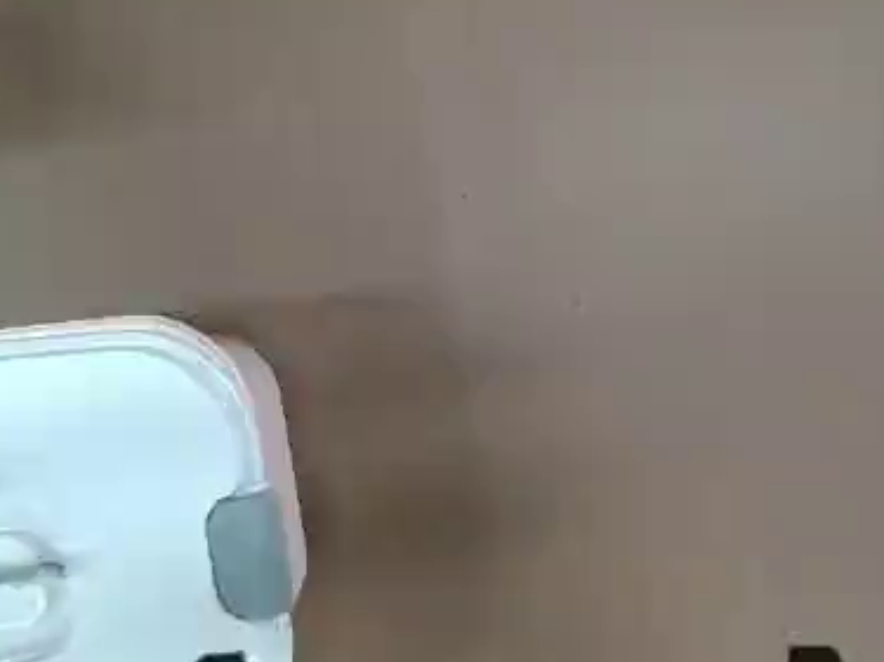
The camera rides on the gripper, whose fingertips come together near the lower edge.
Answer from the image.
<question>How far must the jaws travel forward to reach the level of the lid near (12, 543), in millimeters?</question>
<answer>294</answer>
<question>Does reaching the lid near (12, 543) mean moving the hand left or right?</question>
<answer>left</answer>
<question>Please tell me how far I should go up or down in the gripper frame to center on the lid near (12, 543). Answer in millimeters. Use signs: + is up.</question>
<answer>-86</answer>
